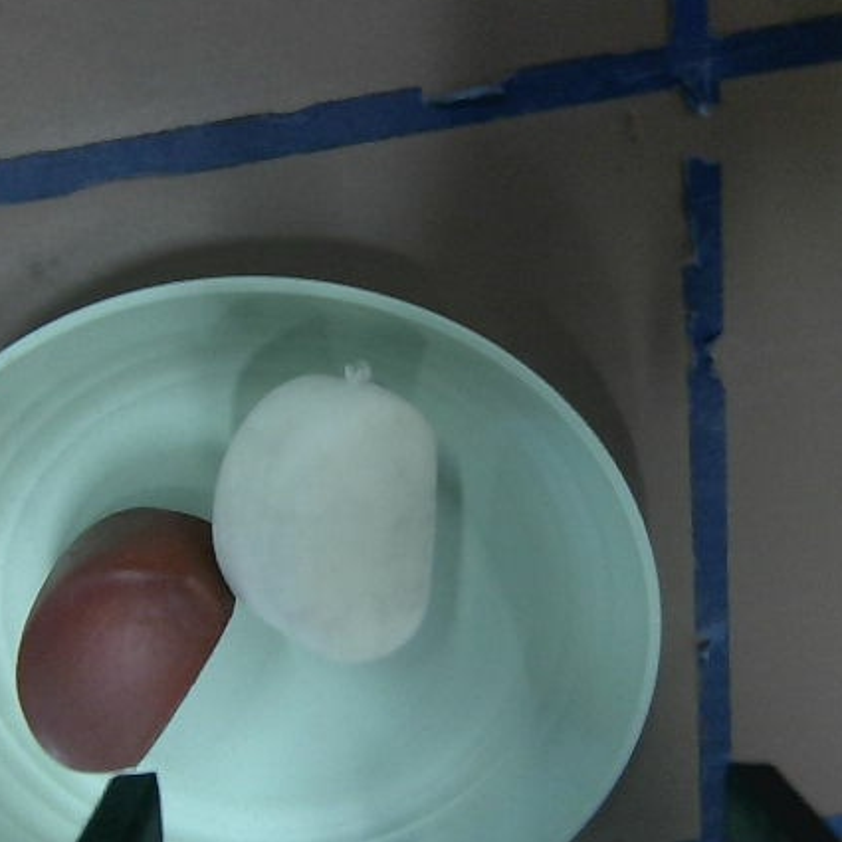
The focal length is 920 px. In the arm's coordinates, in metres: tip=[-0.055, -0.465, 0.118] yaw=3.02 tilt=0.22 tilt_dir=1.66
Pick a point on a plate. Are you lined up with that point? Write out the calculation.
Plate: pixel (369, 799)
Where the gripper would land: (407, 641)
Gap right in the picture ≈ -0.008 m
Gap up in the picture ≈ -0.076 m
Picture right, in the arm's axes = (cos(yaw), sin(yaw)) = (cos(3.02), sin(3.02)) = (-0.993, 0.121)
Picture up, in the arm's axes = (-sin(yaw), cos(yaw)) = (-0.121, -0.993)
Move = gap right × picture right + gap up × picture up = -0.008 × (-0.993, 0.121) + (-0.076) × (-0.121, -0.993) = (0.017, 0.074) m
New position = tip + move = (-0.055, -0.465) + (0.017, 0.074) = (-0.038, -0.391) m
Length of the move = √(0.017² + 0.074²) = 0.076 m
Lined up (within 0.02 m)? 0.076 ≥ 0.02, so no
